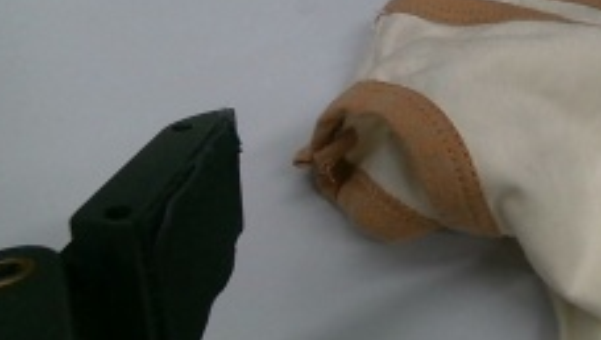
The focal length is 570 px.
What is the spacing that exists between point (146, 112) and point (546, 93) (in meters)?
0.111

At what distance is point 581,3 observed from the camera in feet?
0.581

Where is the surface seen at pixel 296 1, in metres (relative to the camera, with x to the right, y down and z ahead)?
(-0.001, -0.057, 0.193)

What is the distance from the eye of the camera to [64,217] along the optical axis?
0.511 feet

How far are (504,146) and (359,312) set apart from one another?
0.179 feet

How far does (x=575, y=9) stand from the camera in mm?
175

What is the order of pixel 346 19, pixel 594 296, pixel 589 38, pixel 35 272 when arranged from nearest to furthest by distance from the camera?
pixel 35 272, pixel 594 296, pixel 589 38, pixel 346 19

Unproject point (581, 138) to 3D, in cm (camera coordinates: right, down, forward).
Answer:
(7.1, -0.8, 13.6)

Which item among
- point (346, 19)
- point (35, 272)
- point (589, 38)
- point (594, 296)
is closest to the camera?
point (35, 272)

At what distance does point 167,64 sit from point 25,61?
4.0 cm

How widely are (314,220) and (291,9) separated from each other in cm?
7.6

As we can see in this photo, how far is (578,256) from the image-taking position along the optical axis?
12.4 centimetres

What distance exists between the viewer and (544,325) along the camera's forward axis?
5.57 inches

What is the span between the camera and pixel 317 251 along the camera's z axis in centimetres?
15.1

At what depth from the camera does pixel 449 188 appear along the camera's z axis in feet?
0.410

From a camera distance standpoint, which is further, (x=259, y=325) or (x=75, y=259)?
(x=259, y=325)

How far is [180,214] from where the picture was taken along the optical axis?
0.079 meters

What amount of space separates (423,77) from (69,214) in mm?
96

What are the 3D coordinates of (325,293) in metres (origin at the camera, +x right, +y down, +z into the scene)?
(0.007, 0.031, 0.146)

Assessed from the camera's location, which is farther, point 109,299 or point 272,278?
point 272,278

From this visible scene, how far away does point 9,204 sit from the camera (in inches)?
6.20

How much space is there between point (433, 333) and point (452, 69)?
6.6cm

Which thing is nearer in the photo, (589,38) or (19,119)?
(589,38)
